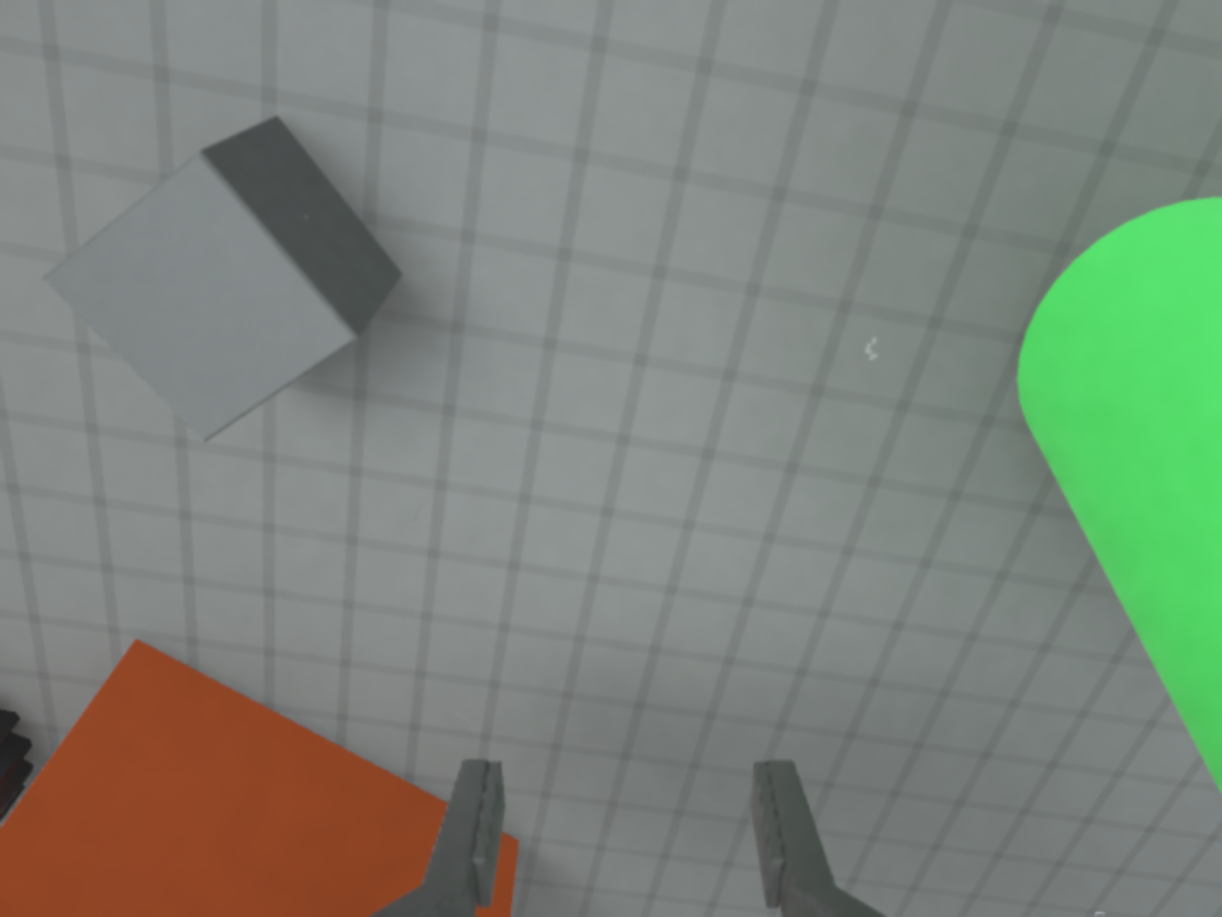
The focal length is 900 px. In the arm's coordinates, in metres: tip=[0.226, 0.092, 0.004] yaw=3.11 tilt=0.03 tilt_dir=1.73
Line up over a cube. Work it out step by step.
Cube: pixel (229, 277)
Where the gripper would land: (625, 607)
Gap right in the image ≈ -0.049 m
Gap up in the image ≈ 0.073 m
Image right, in the arm's axes = (cos(yaw), sin(yaw)) = (cos(3.11), sin(3.11)) = (-1.000, 0.032)
Image up, in the arm's axes = (-sin(yaw), cos(yaw)) = (-0.032, -1.000)
Move = gap right * image right + gap up * image up = -0.049 * (-1.000, 0.032) + 0.073 * (-0.032, -1.000) = (0.047, -0.075) m
Goal = tip + move = (0.226, 0.092) + (0.047, -0.075) = (0.273, 0.017) m
Length of the move = sqrt(0.047^2 + (-0.075)^2) = 0.089 m
Lined up before the move (within 0.02 m)? 0.089 >= 0.02, so no
